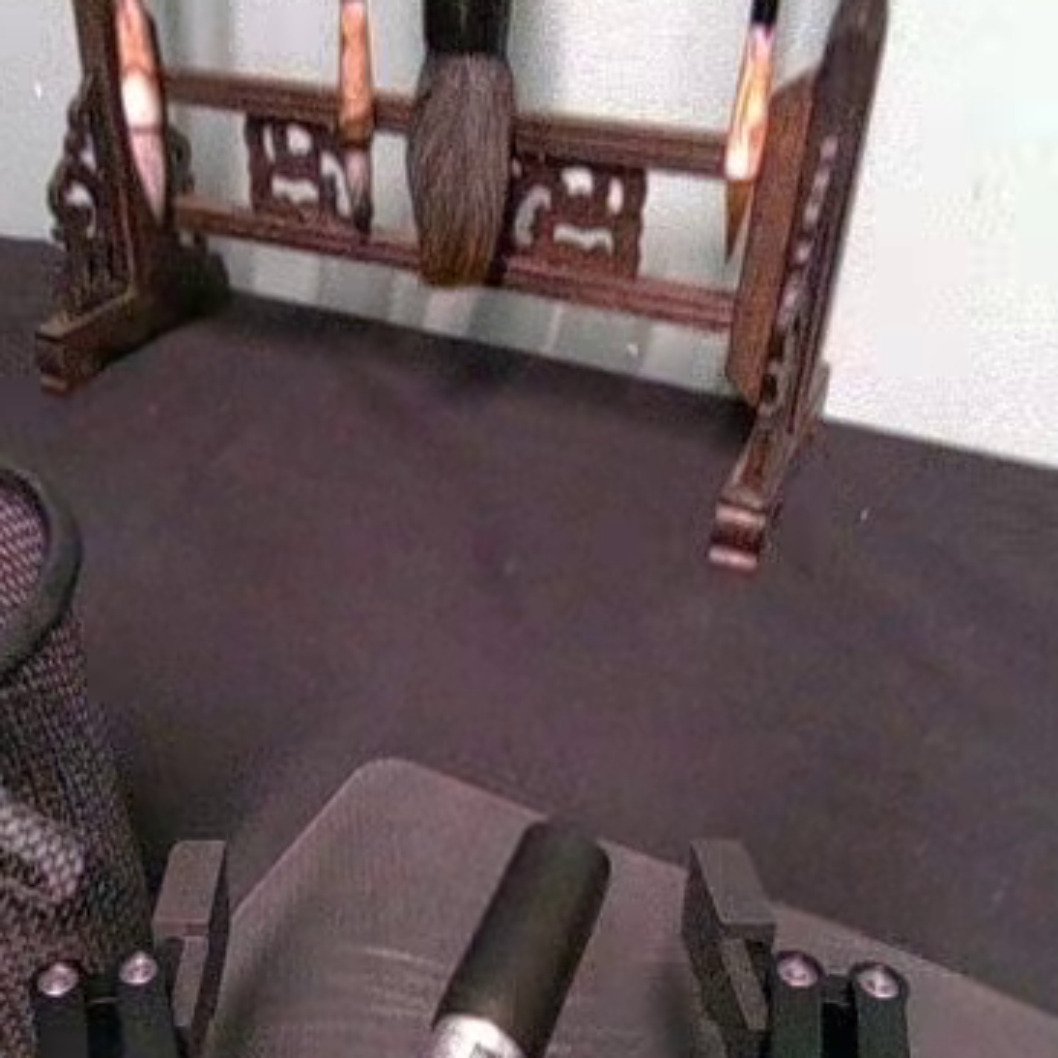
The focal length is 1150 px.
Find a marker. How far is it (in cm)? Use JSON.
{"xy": [500, 955], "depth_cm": 20.0}
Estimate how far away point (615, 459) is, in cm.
37.1
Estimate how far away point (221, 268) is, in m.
0.482
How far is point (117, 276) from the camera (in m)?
0.433
